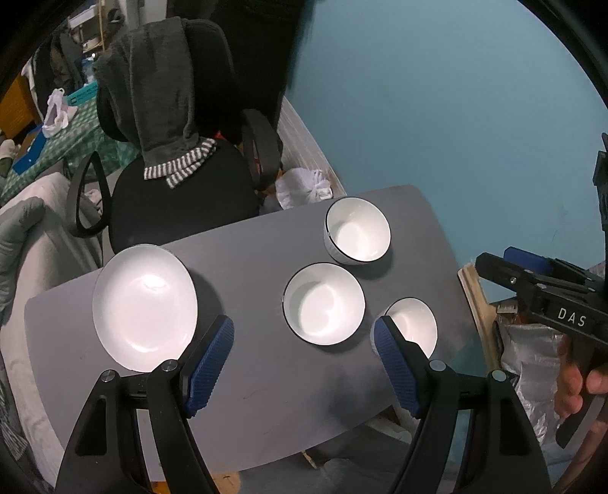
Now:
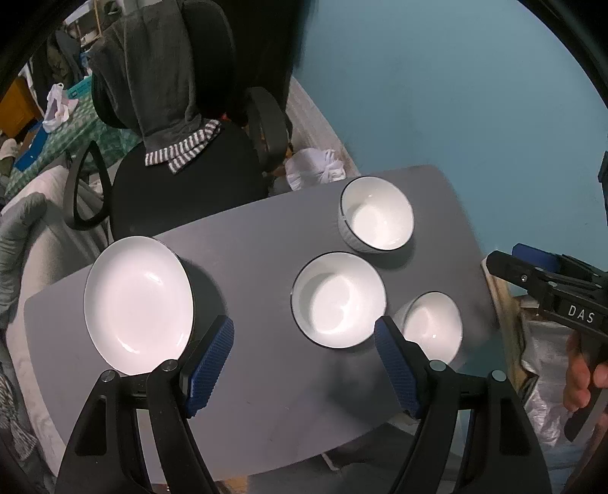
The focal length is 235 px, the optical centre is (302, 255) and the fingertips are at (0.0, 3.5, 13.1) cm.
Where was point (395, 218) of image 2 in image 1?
[374, 233]
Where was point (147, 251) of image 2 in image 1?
[155, 258]
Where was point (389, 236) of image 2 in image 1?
[369, 249]
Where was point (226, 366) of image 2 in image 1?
[226, 366]
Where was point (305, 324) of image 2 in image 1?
[295, 327]
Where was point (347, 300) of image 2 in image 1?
[331, 306]
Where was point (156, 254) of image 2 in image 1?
[164, 261]
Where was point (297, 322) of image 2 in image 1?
[289, 324]
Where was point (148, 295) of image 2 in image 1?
[155, 298]
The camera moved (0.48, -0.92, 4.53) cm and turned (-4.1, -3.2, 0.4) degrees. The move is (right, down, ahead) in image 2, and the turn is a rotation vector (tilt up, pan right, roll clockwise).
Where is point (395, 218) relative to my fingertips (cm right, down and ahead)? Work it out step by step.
Same point in image 1: (374, 233)
Lens distortion: small
Corrected for the turn = (374, 233) rotated by (4.1, 3.2, -0.4) degrees = (389, 215)
Disparity in x = 389 - 395 = -6 px, too small to triangulate
Depth ~ 33.3 cm
Right of the camera ~ 14.0 cm
Down from the camera ~ -5.7 cm
From the fingertips = (right, down, depth) - fingertips = (14.0, -5.7, 33.3) - (0.0, 3.5, 13.1) = (14.0, -9.2, 20.2) cm
Between the fingers? no
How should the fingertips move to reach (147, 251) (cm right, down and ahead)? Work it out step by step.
Same point in image 1: (155, 258)
Lens distortion: too large to triangulate
Depth ~ 25.5 cm
Right of the camera ~ -20.2 cm
Down from the camera ~ -0.5 cm
From the fingertips = (right, down, depth) - fingertips = (-20.2, -0.5, 25.5) - (0.0, 3.5, 13.1) = (-20.2, -4.0, 12.4) cm
Between the fingers? no
